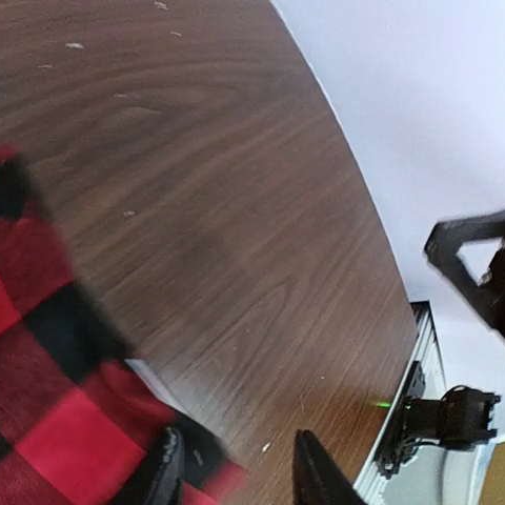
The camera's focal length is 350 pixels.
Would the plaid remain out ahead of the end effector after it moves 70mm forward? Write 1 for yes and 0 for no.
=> 0
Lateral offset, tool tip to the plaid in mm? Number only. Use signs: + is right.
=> -118
